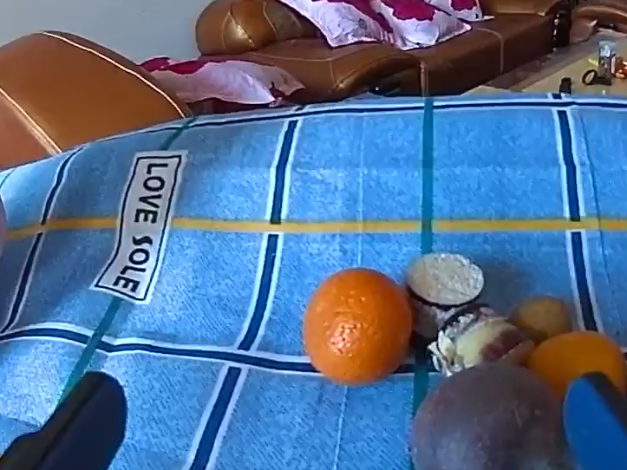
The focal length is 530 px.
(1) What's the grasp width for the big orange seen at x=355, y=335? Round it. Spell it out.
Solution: four centimetres
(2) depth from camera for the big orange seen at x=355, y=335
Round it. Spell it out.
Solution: nineteen centimetres
